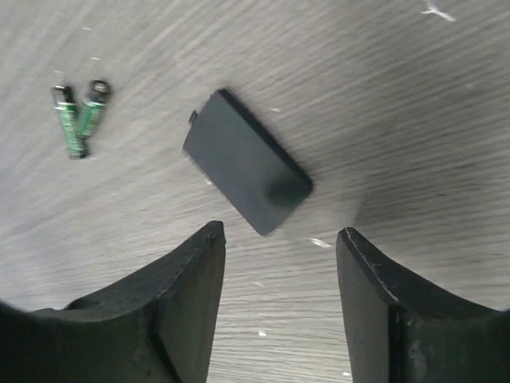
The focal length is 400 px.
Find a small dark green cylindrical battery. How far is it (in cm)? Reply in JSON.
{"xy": [63, 97], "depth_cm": 22.9}
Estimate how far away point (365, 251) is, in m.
0.114
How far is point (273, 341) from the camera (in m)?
0.209
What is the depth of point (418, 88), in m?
0.122
